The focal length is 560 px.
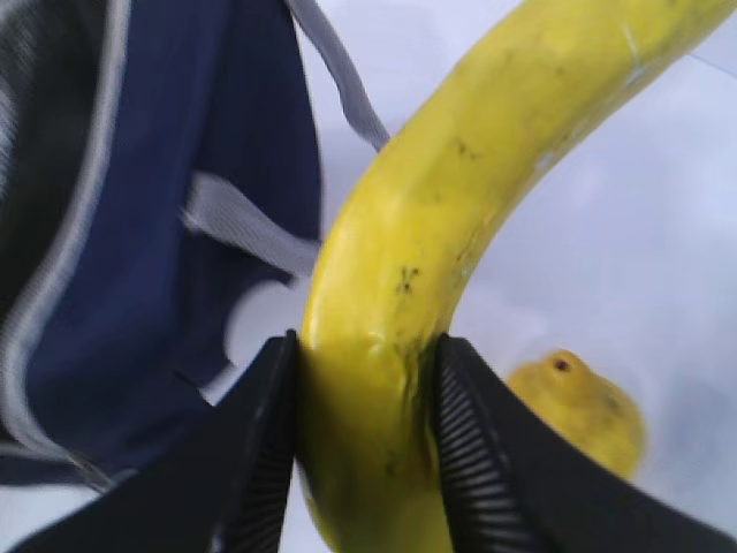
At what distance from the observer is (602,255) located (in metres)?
0.382

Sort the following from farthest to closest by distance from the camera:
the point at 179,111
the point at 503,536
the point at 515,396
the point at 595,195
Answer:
the point at 595,195
the point at 179,111
the point at 515,396
the point at 503,536

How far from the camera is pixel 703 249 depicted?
37.9cm

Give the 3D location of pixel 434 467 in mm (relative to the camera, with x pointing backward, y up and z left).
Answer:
(-110, -41, -12)

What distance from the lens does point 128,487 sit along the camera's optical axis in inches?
2.69

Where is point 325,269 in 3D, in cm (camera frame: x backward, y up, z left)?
(-10.6, -0.3, 0.9)

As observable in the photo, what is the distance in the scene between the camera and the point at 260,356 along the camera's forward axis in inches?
4.17

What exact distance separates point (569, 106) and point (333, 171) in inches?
13.51

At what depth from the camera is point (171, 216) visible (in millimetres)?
176

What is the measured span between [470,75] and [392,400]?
0.197 feet

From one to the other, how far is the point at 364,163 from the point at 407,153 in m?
0.339

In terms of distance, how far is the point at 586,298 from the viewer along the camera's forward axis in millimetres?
367

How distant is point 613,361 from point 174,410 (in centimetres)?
25.4

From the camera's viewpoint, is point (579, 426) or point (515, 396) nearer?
point (515, 396)

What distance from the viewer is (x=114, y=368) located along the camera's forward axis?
18.7 cm

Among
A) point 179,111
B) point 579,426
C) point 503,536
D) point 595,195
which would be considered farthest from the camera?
point 595,195

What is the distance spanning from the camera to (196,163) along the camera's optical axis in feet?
0.575

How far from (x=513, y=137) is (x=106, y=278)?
13.3 centimetres

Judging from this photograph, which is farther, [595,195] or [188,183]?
[595,195]

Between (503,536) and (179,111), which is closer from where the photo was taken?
(503,536)

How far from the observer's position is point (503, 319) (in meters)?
0.364

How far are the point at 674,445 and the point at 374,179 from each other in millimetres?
296

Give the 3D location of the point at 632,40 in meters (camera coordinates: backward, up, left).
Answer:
(-0.100, 0.038, -0.046)
